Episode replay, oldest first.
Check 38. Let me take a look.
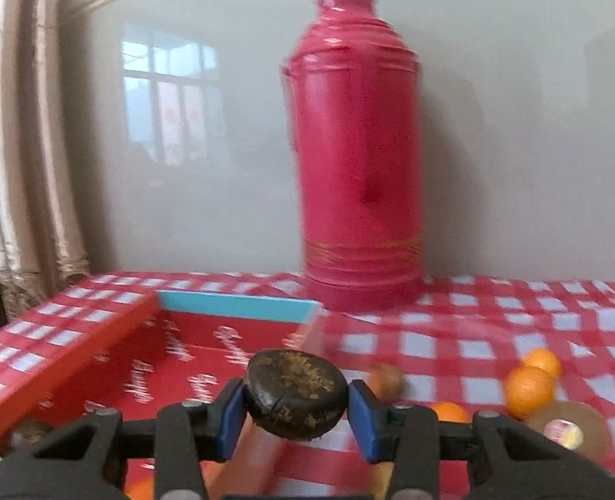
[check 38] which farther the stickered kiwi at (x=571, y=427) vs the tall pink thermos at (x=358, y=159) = The tall pink thermos.
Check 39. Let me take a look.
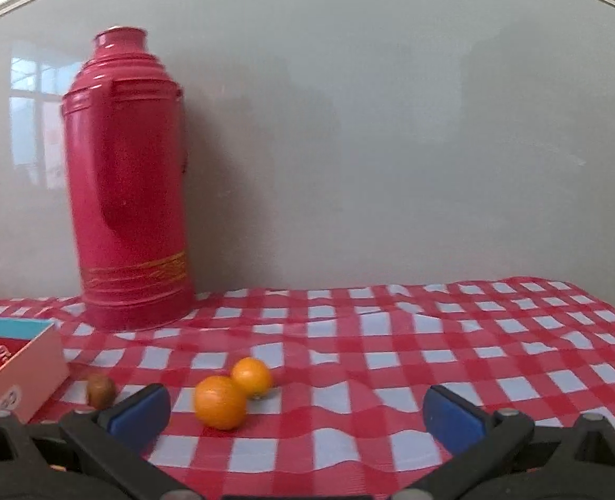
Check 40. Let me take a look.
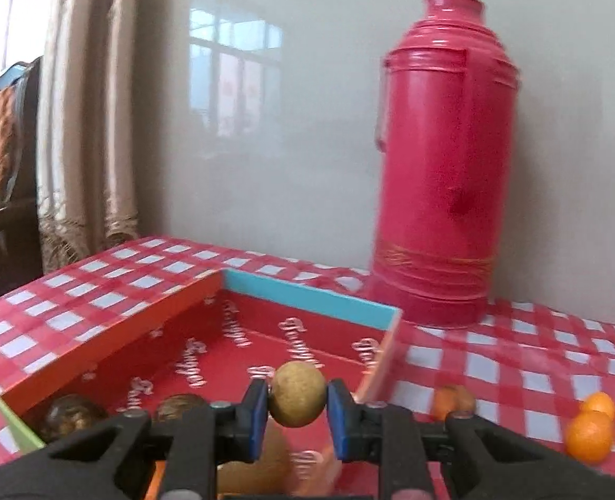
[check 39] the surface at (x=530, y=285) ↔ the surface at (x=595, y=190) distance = 22.1cm.
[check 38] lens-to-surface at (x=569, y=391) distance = 24.4cm.
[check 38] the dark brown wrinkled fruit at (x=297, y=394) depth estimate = 11.7cm.
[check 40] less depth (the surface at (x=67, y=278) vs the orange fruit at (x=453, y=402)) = The orange fruit at (x=453, y=402).
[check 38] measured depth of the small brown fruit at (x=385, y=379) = 25.8cm.
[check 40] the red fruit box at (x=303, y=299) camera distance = 32.7cm.
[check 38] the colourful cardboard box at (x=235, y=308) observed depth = 34.0cm.
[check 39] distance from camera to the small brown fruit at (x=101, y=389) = 25.8cm.
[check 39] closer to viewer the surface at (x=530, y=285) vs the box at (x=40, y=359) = The box at (x=40, y=359).
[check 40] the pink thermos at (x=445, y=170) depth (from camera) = 34.6cm.
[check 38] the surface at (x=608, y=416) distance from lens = 20.1cm.
